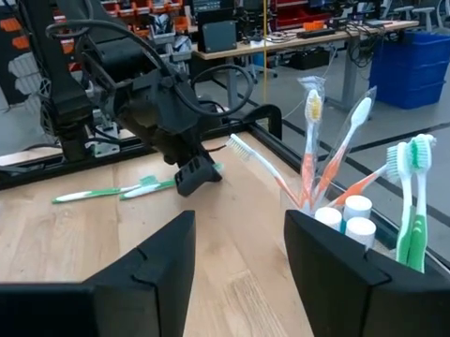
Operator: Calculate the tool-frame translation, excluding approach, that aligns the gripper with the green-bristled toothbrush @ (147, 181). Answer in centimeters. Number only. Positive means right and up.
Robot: (-12.4, -15.3)
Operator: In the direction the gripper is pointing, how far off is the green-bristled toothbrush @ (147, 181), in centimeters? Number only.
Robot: 40.1
